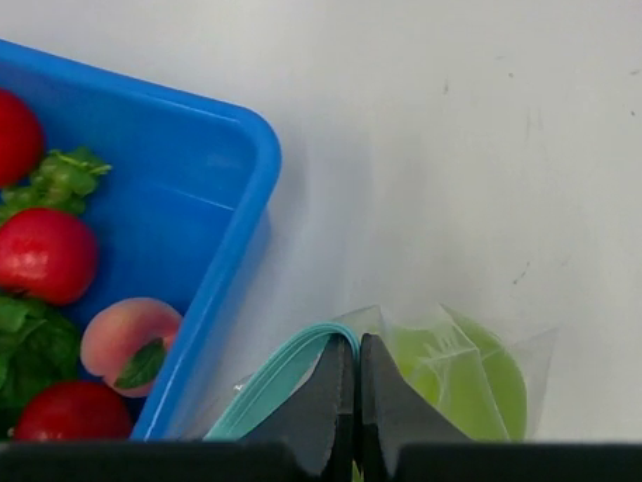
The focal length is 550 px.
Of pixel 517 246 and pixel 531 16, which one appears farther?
pixel 531 16

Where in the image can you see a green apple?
[478, 375]

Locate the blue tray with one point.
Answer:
(253,172)

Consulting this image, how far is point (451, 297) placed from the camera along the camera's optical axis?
44.3cm

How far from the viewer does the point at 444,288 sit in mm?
446

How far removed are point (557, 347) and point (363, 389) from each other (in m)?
0.365

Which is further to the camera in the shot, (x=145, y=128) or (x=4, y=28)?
(x=4, y=28)

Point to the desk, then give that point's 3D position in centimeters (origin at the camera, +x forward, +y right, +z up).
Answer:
[499, 87], at (50.1, 16.4, 14.0)

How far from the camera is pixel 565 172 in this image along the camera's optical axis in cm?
46.4

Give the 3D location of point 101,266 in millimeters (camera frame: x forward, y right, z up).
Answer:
(495, -191, -23)

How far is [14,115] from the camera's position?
18.24 inches

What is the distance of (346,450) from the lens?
0.072 metres

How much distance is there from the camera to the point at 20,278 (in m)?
0.426

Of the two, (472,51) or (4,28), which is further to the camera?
(4,28)

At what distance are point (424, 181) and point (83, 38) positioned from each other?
0.382 m

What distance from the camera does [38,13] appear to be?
611 mm

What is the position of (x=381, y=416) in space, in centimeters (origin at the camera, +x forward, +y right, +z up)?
(8.7, 1.0, -2.8)

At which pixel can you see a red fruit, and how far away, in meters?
(70, 411), 0.385 meters

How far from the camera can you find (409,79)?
1.699 feet

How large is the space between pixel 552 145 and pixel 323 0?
0.268 meters

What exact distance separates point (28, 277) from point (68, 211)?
85 millimetres
